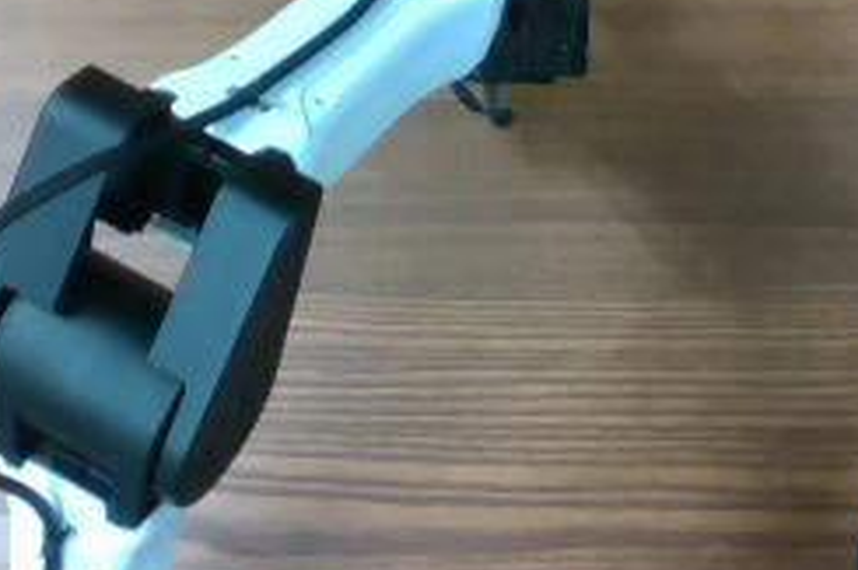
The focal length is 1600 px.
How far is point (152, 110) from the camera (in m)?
0.52
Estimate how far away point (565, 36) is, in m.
0.85
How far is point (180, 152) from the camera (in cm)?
52.6
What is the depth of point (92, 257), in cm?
54.8
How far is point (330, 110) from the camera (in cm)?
54.8
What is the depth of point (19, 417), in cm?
53.6
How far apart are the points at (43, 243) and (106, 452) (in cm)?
7.2
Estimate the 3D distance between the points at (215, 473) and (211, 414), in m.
0.05
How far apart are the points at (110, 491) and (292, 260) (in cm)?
10.4
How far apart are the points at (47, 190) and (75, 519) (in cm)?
12.5
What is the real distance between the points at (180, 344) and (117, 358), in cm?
2.6
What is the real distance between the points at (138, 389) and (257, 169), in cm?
8.2
